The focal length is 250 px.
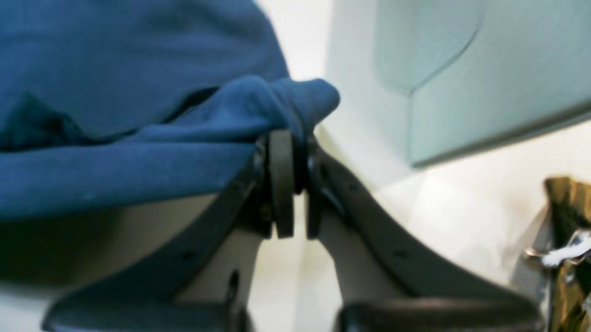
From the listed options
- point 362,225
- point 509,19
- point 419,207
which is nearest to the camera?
point 362,225

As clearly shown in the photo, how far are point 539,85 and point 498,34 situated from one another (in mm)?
76

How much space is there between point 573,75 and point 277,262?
273mm

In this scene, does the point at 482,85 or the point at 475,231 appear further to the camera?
the point at 475,231

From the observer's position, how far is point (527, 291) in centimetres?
32.6

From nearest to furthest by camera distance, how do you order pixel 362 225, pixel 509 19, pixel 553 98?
pixel 362 225 < pixel 553 98 < pixel 509 19

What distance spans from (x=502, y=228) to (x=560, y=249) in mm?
79

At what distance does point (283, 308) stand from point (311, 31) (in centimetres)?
31.9

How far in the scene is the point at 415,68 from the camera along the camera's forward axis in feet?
1.136

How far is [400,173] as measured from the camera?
311 millimetres

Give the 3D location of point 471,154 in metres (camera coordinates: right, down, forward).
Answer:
(0.169, -0.012, 0.243)

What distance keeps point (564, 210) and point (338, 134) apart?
1.113 feet

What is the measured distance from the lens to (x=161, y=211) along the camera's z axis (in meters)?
0.216

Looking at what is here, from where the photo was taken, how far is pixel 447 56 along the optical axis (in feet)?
0.953

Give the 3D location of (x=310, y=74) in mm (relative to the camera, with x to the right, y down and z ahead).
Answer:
(18, -112, 306)

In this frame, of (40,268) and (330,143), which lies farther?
(330,143)

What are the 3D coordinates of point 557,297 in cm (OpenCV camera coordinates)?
(33.9, 17.0, 32.1)

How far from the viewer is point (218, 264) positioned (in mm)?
60

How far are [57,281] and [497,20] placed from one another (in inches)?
17.20

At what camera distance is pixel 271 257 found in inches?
9.90

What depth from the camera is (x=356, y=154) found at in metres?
0.301

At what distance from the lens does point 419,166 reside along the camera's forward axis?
1.036ft
